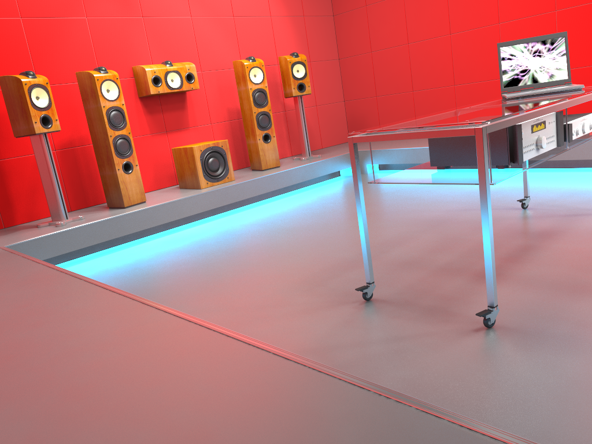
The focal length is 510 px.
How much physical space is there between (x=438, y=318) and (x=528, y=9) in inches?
150

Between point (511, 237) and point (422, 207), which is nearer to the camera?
point (511, 237)

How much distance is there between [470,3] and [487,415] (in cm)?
458

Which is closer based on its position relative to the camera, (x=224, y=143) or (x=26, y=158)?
(x=26, y=158)

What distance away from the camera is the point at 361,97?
20.1 feet

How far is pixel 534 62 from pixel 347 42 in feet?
12.0

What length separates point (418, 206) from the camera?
11.8ft

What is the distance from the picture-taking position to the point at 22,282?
2256mm

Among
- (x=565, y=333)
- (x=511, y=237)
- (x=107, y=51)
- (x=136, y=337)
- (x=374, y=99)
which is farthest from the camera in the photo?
(x=374, y=99)

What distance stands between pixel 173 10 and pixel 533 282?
13.1 ft

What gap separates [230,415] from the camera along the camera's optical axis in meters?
1.03

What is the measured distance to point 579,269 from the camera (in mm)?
2104

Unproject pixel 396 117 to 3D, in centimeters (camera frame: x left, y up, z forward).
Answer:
(-115, 119, 584)

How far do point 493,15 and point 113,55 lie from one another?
136 inches

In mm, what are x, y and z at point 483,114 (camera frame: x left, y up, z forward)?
(-672, 385, 1843)

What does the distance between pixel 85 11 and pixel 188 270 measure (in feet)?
8.41

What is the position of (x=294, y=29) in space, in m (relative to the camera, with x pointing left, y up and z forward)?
(0.02, 2.14, 5.69)

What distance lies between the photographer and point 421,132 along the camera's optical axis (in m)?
1.74

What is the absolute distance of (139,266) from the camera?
317 cm

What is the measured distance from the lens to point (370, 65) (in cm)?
591

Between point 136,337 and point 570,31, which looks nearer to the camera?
point 136,337

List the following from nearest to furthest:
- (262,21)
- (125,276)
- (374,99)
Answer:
(125,276) < (262,21) < (374,99)

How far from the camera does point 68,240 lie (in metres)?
3.40
